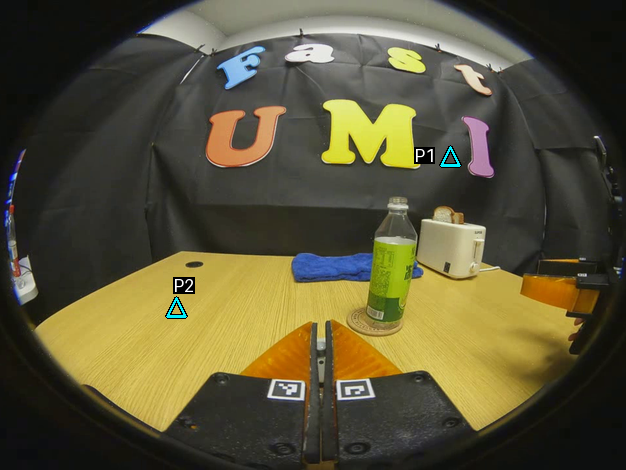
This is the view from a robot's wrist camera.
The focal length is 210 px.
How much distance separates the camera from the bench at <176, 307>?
0.295 m
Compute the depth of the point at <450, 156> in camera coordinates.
0.601 m
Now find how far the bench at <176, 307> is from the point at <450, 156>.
0.943 m
